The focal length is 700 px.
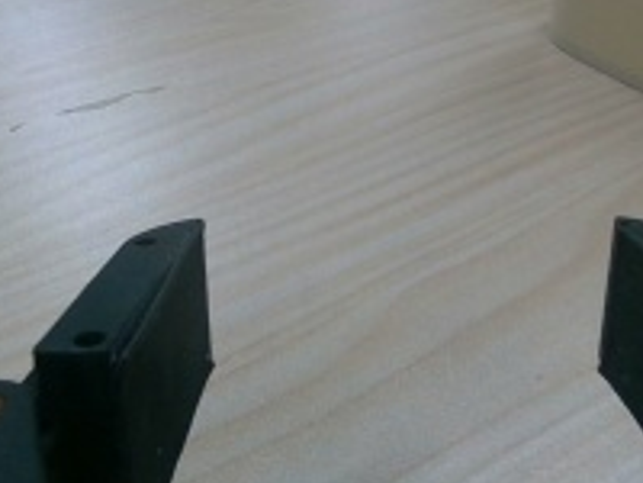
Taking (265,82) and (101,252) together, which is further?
(265,82)

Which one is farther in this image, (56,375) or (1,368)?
(1,368)

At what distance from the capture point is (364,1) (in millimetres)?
280

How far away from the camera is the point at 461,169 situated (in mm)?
197

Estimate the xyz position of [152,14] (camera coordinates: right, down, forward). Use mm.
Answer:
(-67, -91, 280)

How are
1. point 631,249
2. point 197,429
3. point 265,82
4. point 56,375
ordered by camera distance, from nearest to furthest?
point 56,375
point 631,249
point 197,429
point 265,82

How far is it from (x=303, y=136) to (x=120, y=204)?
5.7 cm

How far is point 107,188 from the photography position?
7.78 inches

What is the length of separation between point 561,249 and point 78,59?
18.3 cm

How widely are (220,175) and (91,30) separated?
114 millimetres

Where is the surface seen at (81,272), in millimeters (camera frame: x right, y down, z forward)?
(-58, 7, 174)

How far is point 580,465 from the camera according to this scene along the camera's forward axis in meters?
0.130

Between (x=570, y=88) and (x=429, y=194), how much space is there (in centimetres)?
7.5

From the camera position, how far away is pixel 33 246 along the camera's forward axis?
181 mm

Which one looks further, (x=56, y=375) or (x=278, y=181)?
(x=278, y=181)

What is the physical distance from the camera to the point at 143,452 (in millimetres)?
76

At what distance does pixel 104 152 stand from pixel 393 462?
0.130 metres

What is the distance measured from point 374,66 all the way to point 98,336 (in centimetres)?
18.8

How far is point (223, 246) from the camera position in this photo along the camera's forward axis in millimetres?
178

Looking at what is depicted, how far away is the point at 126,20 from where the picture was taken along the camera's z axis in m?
0.277

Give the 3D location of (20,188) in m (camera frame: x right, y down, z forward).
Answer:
(-0.084, -0.015, 0.199)

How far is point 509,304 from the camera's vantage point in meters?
0.159

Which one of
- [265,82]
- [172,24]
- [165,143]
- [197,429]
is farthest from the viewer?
[172,24]
